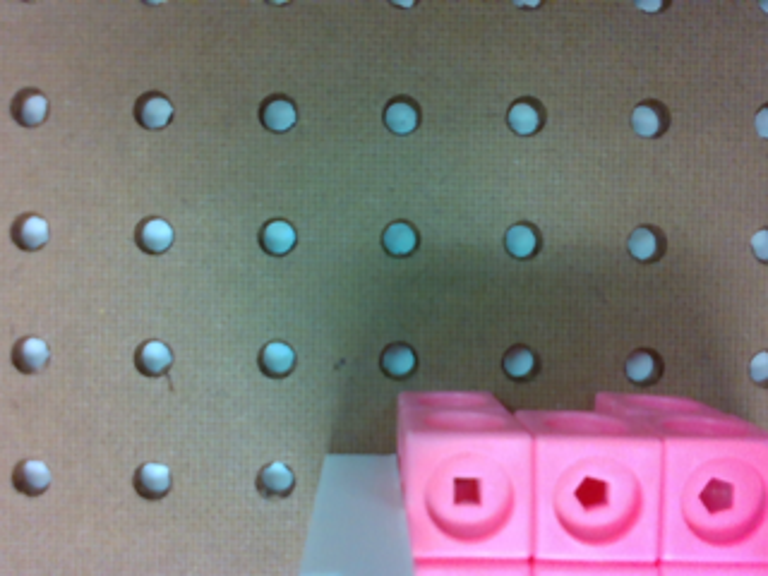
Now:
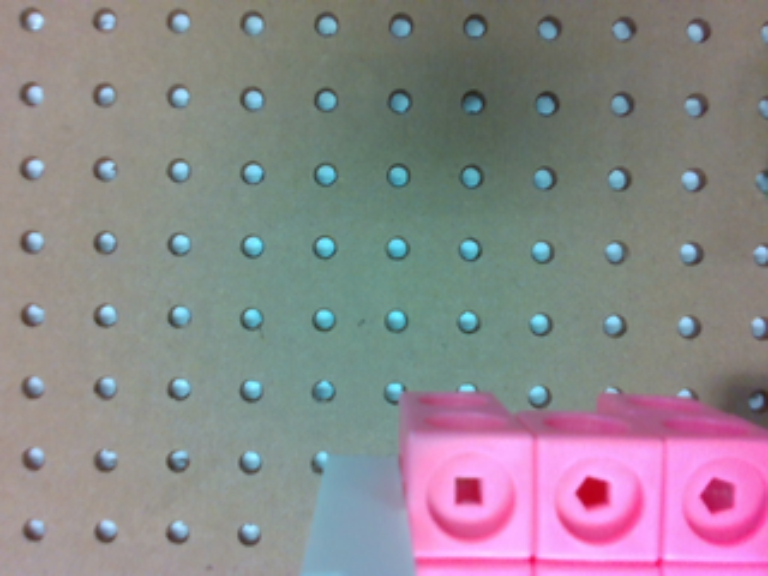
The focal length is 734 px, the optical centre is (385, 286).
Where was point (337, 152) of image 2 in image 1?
[297, 75]
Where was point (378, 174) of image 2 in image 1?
[367, 112]
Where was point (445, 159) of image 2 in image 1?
[481, 87]
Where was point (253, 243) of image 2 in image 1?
[156, 230]
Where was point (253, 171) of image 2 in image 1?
[155, 108]
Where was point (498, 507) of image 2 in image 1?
moved
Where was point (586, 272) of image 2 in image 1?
[721, 278]
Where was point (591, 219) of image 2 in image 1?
[729, 189]
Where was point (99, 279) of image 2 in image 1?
out of view
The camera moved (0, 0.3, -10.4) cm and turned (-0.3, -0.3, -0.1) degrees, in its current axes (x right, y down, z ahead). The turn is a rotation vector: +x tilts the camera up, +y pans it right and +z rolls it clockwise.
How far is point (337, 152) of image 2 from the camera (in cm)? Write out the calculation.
In image 1: (297, 75)
Lens distortion: small
With the camera's turn undone = (297, 75) rotated by (0.3, 0.3, 0.1) degrees = (301, 71)
Shift in y = 71 - 152 = -81 px
Pixels from centre = 71 - 286 = -215 px
Depth = (focal length * move down - pixels from centre * move ahead) / shift = (734 * 0.3 - (-215) * (-10.4)) / (-81) = (220.2 - 2236) / (-81) = -2015.8 / (-81) = 24.9 cm
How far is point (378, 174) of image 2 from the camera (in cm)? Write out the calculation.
In image 1: (367, 112)
Lens distortion: small
With the camera's turn undone = (367, 112) rotated by (0.3, 0.3, 0.1) degrees = (371, 108)
Shift in y = 108 - 174 = -66 px
Pixels from centre = 108 - 286 = -178 px
Depth = (focal length * move down - pixels from centre * move ahead) / shift = (734 * 0.3 - (-178) * (-10.4)) / (-66) = (220.2 - 1851.2) / (-66) = -1631 / (-66) = 24.7 cm
